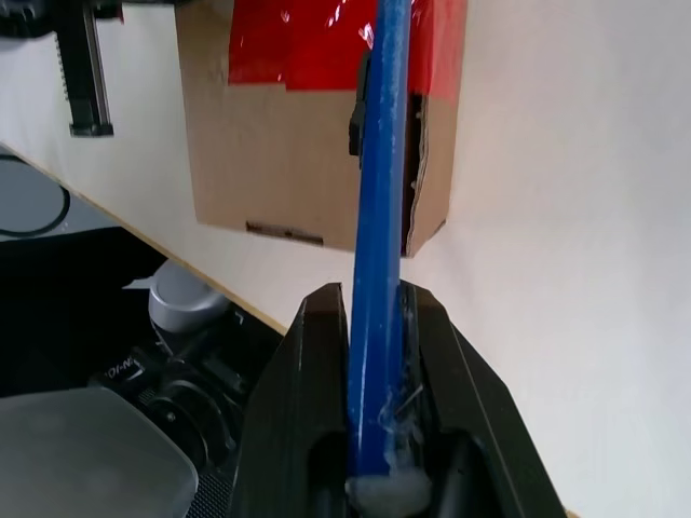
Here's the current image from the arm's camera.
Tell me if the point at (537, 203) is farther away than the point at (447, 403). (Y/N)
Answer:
Y
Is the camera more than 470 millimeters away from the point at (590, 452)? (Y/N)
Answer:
N
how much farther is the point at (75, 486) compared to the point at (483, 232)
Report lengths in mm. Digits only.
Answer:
44
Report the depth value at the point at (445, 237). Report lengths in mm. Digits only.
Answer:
209
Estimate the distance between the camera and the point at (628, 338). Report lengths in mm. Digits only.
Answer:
181
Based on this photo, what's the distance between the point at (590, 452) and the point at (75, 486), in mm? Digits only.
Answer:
278
